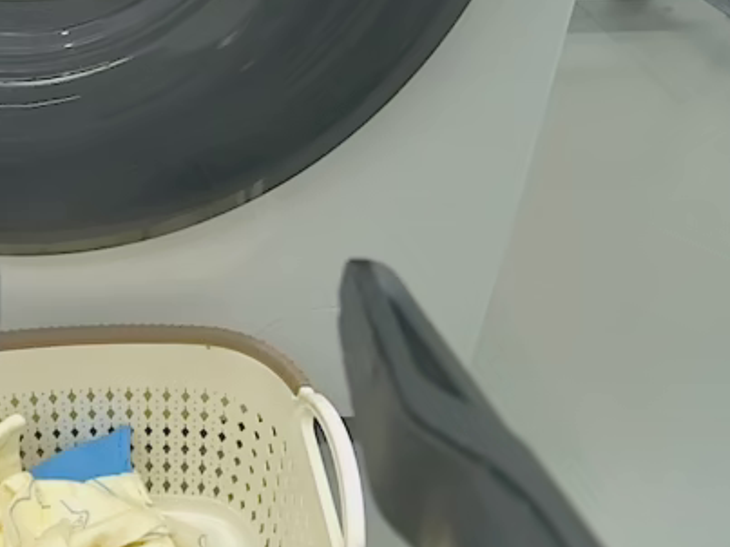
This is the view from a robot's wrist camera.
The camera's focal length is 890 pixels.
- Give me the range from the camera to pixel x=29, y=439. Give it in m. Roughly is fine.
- About 0.56 m.
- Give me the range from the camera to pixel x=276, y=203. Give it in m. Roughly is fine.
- About 0.52 m.
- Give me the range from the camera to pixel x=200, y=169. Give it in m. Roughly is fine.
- About 0.45 m.
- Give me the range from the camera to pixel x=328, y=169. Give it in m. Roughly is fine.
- About 0.51 m.
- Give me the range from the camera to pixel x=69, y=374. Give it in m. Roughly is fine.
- About 0.55 m.
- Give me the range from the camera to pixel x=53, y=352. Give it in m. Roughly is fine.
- About 0.54 m.
